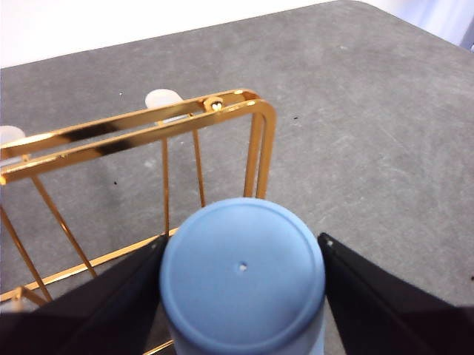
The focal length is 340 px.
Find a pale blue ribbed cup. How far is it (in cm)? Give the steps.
Location: (242, 273)
Edges: (160, 276), (324, 276)
Span in pixels = 324 − 160 = 164 px
Physical span ≈ 5.1 cm
Depth = focal length × physical span / span in pixels = 340 × 5.1 / 164 = 10.6 cm
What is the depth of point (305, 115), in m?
0.431
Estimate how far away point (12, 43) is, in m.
0.462
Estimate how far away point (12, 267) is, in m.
0.274
